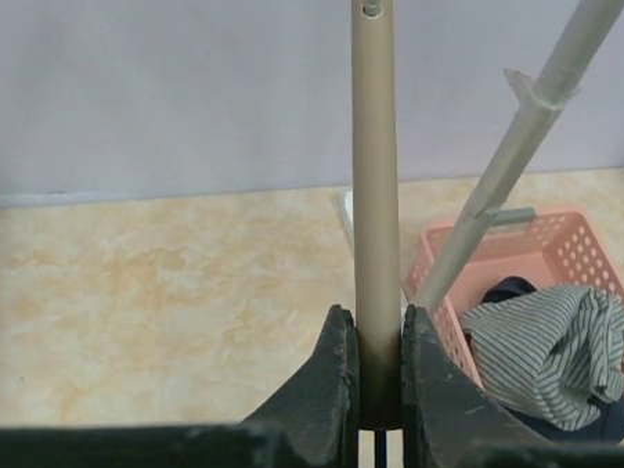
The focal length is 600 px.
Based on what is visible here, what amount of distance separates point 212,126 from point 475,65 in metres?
0.278

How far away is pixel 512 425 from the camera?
77 millimetres

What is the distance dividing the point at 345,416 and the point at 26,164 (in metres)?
0.610

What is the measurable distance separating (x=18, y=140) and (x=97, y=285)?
154 millimetres

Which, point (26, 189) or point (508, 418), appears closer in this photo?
point (508, 418)

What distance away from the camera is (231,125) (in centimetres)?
62.5

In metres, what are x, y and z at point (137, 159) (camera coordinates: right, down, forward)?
(-0.177, -0.076, 0.644)

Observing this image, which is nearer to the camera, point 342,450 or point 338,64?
point 342,450

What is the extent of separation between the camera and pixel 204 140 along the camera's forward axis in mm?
639

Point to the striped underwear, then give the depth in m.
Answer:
(549, 348), 0.506 m

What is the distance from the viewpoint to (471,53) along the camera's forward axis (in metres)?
0.594

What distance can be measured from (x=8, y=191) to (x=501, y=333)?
20.29 inches

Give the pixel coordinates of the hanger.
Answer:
[377, 162]

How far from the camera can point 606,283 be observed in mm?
618

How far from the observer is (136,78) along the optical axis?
0.557 metres

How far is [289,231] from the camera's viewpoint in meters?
0.685

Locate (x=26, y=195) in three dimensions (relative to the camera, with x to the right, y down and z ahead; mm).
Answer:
(-293, -39, 659)

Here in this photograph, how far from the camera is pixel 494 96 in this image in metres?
0.653

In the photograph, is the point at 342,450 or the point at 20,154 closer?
the point at 342,450
